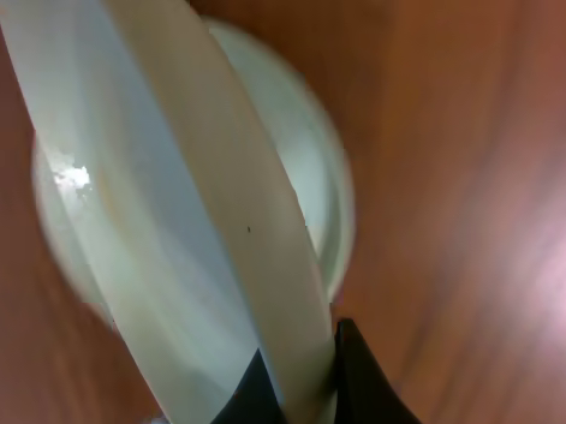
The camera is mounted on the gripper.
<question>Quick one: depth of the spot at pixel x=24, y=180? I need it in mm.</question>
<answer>Somewhere near 266 mm.</answer>
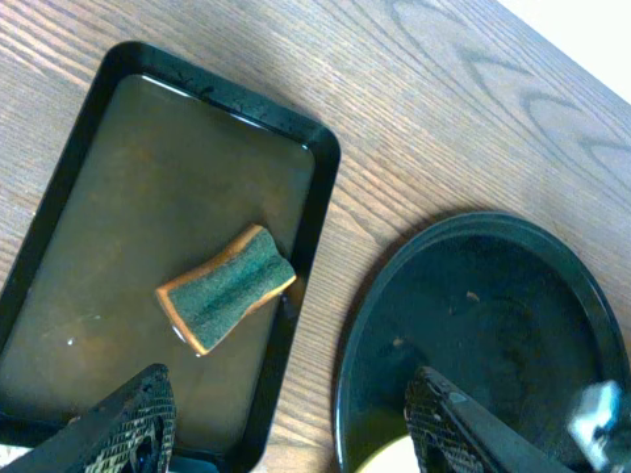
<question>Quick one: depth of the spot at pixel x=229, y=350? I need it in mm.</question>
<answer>Somewhere near 325 mm.</answer>
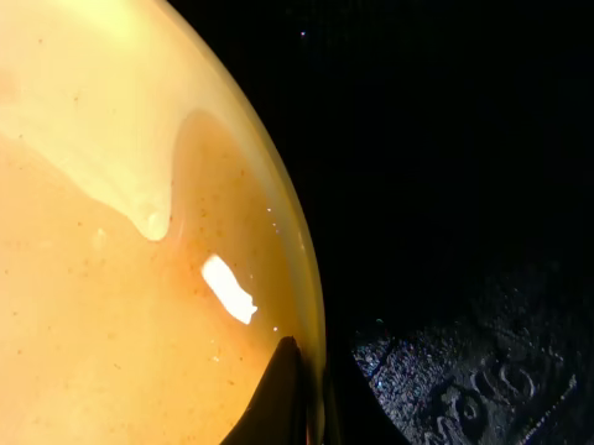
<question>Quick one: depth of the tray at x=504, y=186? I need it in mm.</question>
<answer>Somewhere near 85 mm.</answer>
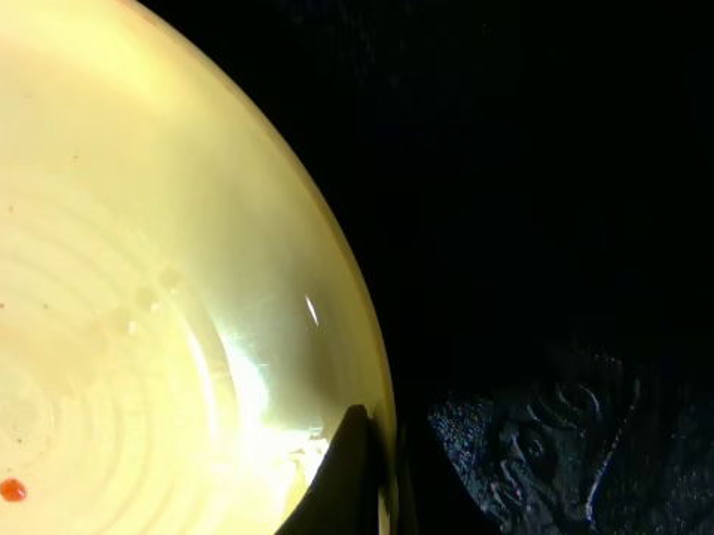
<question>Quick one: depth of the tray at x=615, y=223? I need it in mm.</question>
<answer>Somewhere near 94 mm.</answer>
